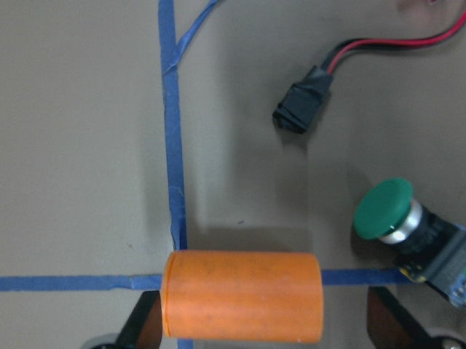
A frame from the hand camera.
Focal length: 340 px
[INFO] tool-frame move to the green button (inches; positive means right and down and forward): (+2.6, -1.5, +0.7)
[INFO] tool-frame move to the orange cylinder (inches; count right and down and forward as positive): (-0.3, +0.0, +0.0)
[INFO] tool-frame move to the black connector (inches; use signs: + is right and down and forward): (+1.0, -3.6, +1.5)
